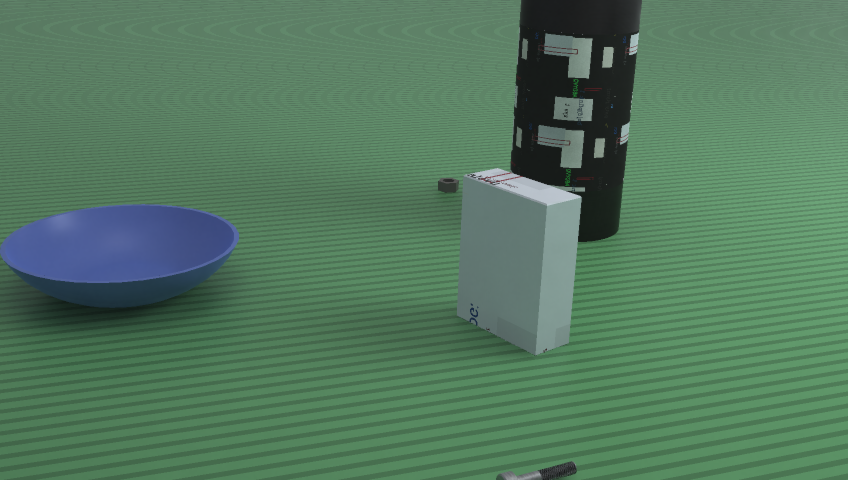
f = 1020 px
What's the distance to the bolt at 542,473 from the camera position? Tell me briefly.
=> Roughly 45.5 cm from the viewpoint.
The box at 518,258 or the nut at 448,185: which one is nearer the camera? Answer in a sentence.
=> The box is closest.
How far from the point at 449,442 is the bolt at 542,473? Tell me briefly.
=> approx 5.5 cm
